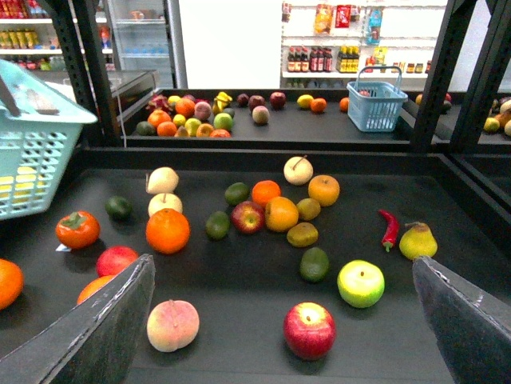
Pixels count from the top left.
Would a gripper entering from the right border of the photo reach the green apple near (361,280) sooner than one entering from the left border? Answer in JSON.
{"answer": "yes"}

Pushing the blue basket near (373,111) rightward: does that bring it nearer the image centre? Answer in JSON.
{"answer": "no"}

A horizontal line sweeps down the photo from the top edge. Which of the lemon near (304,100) or the green apple near (361,280) does it touch first? Answer in JSON.
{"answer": "the lemon"}

Would the horizontal pixel coordinate of the centre be smaller than that of the green apple near (361,280)? Answer in JSON.
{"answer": "yes"}

If I tell someone to run a cable straight from the camera to one object, which needs less cable, the green apple near (361,280) or the lemon? Answer in JSON.
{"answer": "the green apple"}

